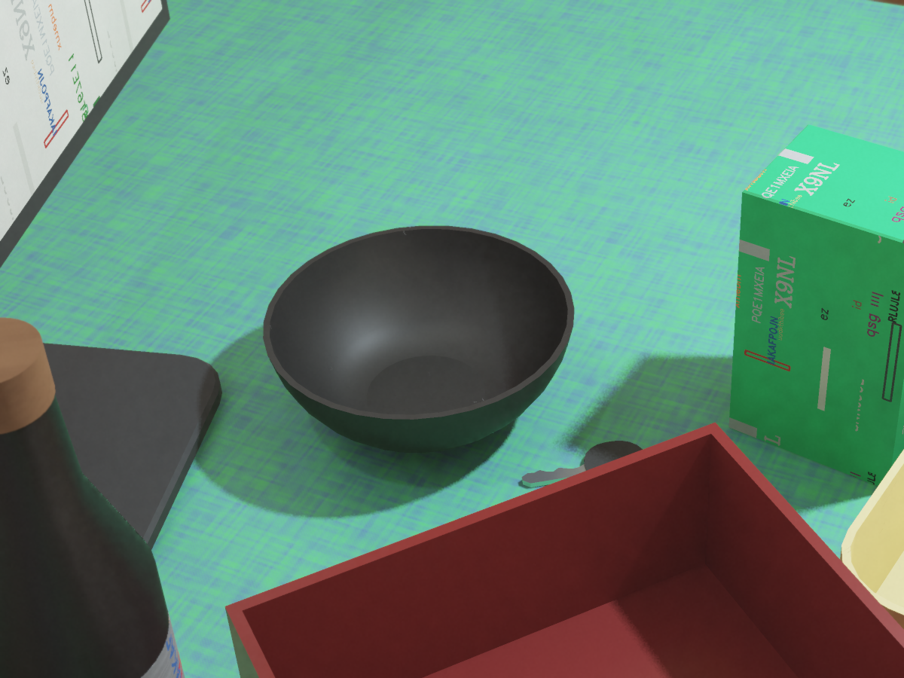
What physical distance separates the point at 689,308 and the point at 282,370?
8.48 inches

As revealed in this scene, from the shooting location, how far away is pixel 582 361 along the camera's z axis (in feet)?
2.601

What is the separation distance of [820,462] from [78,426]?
334 millimetres

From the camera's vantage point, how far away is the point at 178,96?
1.011m

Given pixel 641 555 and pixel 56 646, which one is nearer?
pixel 56 646

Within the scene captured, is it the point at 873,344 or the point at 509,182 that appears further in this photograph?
the point at 509,182

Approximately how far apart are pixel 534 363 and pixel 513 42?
1.092ft

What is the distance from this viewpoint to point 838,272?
663 mm

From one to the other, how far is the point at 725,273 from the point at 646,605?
0.750 feet

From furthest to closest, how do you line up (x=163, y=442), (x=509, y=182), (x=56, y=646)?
(x=509, y=182)
(x=163, y=442)
(x=56, y=646)

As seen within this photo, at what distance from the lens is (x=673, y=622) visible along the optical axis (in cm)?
66.0

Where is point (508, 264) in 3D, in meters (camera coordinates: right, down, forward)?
(0.027, -0.035, 0.790)

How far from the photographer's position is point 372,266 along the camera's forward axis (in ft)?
2.629

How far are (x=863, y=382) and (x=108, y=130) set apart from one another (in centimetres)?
49.7

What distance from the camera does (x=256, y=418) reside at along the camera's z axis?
77.6 cm

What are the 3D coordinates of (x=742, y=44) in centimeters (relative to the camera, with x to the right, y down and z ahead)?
(17.7, -17.9, 101.6)

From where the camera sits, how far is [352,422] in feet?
2.308

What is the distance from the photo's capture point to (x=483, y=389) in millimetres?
775

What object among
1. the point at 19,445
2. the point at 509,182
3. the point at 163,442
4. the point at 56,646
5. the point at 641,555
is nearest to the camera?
the point at 19,445

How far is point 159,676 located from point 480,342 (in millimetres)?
314

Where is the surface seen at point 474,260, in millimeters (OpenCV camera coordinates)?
(11, -38, 799)

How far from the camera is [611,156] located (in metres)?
0.929
